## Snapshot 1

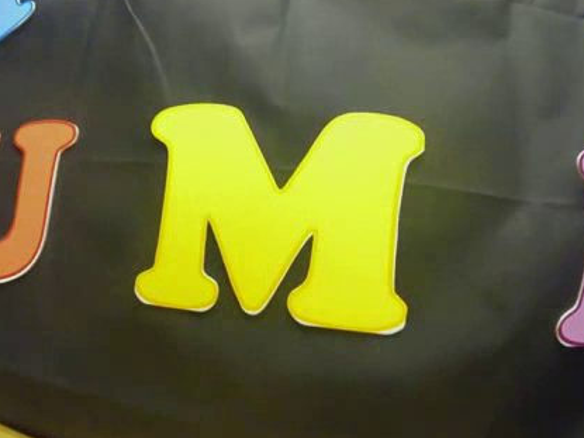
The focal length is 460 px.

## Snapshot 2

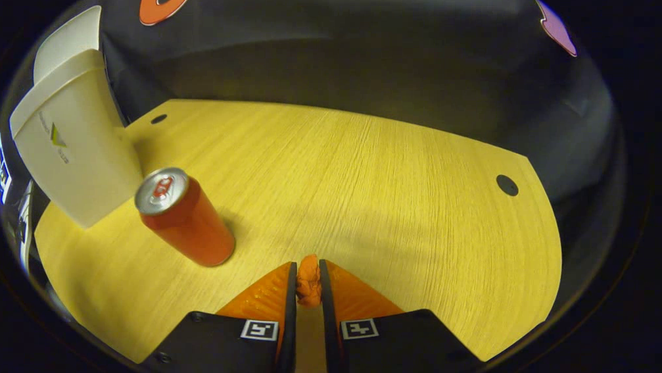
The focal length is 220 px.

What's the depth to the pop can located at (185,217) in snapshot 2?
13.1 centimetres.
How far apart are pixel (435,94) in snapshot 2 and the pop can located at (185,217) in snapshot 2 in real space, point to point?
43.5 centimetres.
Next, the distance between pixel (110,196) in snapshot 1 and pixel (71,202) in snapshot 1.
7.1 centimetres.
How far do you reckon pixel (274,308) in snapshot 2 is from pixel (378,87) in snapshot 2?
41.0 centimetres.
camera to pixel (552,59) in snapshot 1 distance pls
55.8 centimetres.
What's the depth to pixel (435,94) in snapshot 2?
33.0 centimetres.
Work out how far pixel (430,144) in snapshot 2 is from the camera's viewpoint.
36.5 centimetres.
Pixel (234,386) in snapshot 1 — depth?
56.1 centimetres.
